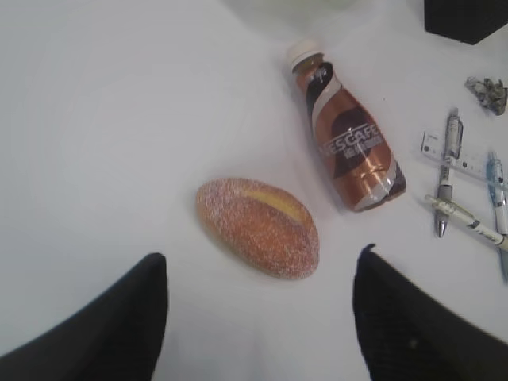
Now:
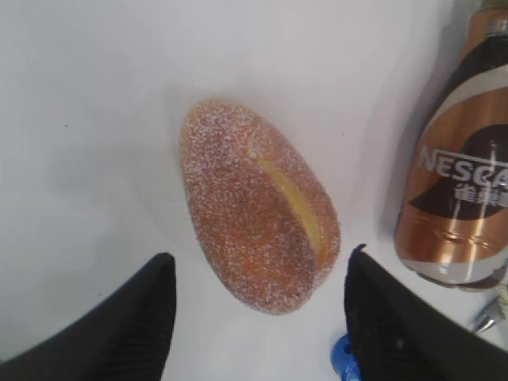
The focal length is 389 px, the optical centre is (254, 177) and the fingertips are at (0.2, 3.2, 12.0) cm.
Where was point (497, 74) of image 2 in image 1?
[323, 95]
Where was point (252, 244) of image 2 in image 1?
[263, 228]
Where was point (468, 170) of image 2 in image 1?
[342, 142]
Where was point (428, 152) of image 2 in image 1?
[322, 148]
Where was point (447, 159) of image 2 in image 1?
[331, 144]
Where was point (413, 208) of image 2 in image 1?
[337, 178]
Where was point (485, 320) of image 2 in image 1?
[440, 225]
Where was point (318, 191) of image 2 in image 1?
[278, 189]
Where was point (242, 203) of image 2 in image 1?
[245, 213]
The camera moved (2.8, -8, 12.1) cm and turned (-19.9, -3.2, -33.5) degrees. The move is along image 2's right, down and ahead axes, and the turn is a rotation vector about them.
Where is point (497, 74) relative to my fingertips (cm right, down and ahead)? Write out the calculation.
In image 1: (323, 95)
Lens distortion: small
With the camera's turn undone = (323, 95) rotated by (19.9, 3.2, 33.5) degrees = (435, 12)
Shift in x = 435 - 497 = -62 px
Pixels from centre = 435 - 254 = 181 px
Depth = (focal length · move right - pixels from centre · move ahead) / shift = (389 · 2.8 - 181 · 12.1) / (-62) = (1089.2 - 2190.1) / (-62) = -1100.9 / (-62) = 17.8 cm
Right of the camera ≈ 11.0 cm
Down from the camera ≈ -4.6 cm
From the fingertips = (right, down, depth) - fingertips = (11.0, -4.6, 17.8) - (0.2, 3.2, 12.0) = (10.8, -7.8, 5.8) cm
Between the fingers? no
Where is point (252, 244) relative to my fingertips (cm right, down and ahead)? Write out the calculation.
In image 1: (263, 228)
Lens distortion: small
With the camera's turn undone = (263, 228) rotated by (19.9, 3.2, 33.5) degrees = (293, 102)
Shift in y = 102 - 244 = -142 px
Pixels from centre = 102 - 177 = -75 px
Depth = (focal length · move down - pixels from centre · move ahead) / shift = (389 · (-8) - (-75) · 12.1) / (-142) = (-3112 - (-907.5)) / (-142) = -2204.5 / (-142) = 15.5 cm
Right of the camera = (x - centre x) · depth / focal length = (252 - 254) · 15.5 / 389 = -0.1 cm
Down from the camera = (y - centre y) · depth / focal length = (244 - 177) · 15.5 / 389 = 2.7 cm
From the fingertips = (right, down, depth) - fingertips = (-0.1, 2.7, 15.5) - (0.2, 3.2, 12.0) = (-0.3, -0.5, 3.5) cm
Between the fingers? no
